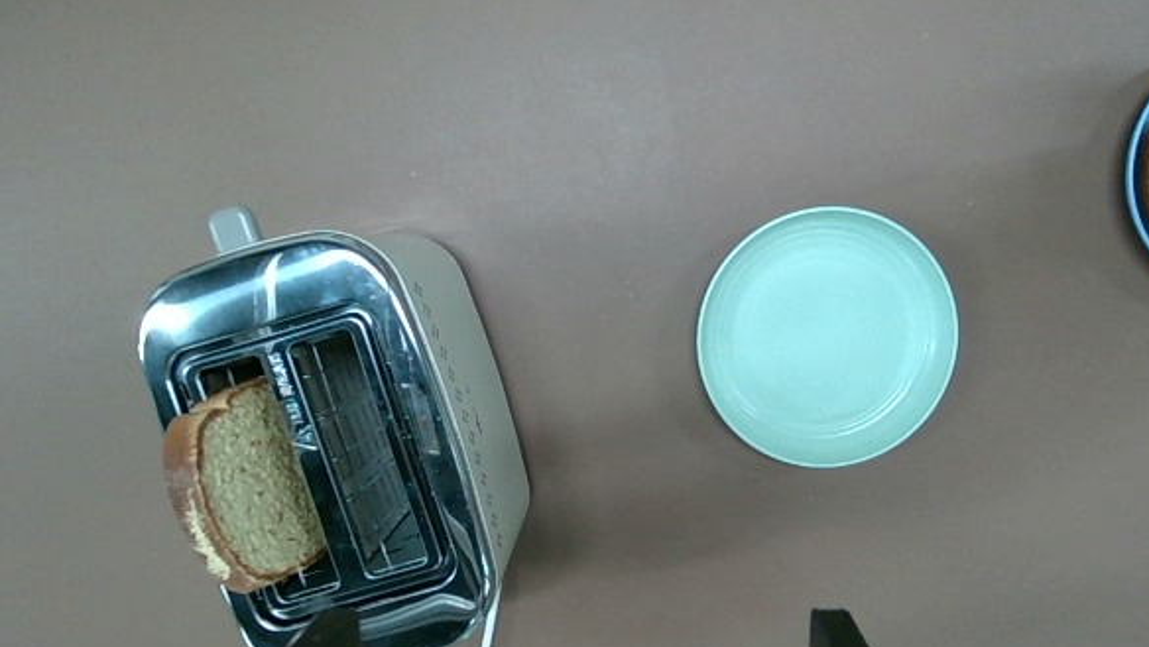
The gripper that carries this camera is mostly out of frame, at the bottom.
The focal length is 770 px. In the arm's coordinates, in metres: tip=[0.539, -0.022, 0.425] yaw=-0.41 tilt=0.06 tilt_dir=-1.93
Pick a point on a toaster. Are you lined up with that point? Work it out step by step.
Toaster: pixel (361, 329)
Where the gripper would land: (621, 334)
Error right in the image ≈ -0.136 m
Error up in the image ≈ 0.032 m
Image right, in the arm's axes = (cos(yaw), sin(yaw)) = (cos(-0.41), sin(-0.41)) = (0.917, -0.399)
Image up, in the arm's axes = (-sin(yaw), cos(yaw)) = (0.399, 0.917)
Move = error right × image right + error up × image up = -0.136 × (0.917, -0.399) + 0.032 × (0.399, 0.917) = (-0.112, 0.084) m
Goal = tip + move = (0.539, -0.022) + (-0.112, 0.084) = (0.427, 0.062) m
Distance to move = √((-0.112)² + 0.084²) = 0.140 m
Lined up (within 0.02 m)? 0.140 ≥ 0.02, so no
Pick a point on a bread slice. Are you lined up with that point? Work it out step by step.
Bread slice: pixel (242, 500)
Where the gripper would land: (621, 334)
Error right in the image ≈ -0.194 m
Error up in the image ≈ -0.053 m
Image right, in the arm's axes = (cos(yaw), sin(yaw)) = (cos(-0.41), sin(-0.41)) = (0.917, -0.399)
Image up, in the arm's axes = (-sin(yaw), cos(yaw)) = (0.399, 0.917)
Move = error right × image right + error up × image up = -0.194 × (0.917, -0.399) + (-0.053) × (0.399, 0.917) = (-0.199, 0.029) m
Goal = tip + move = (0.539, -0.022) + (-0.199, 0.029) = (0.340, 0.007) m
Distance to move = √((-0.199)² + 0.029²) = 0.201 m
Lined up (within 0.02 m)? 0.201 ≥ 0.02, so no
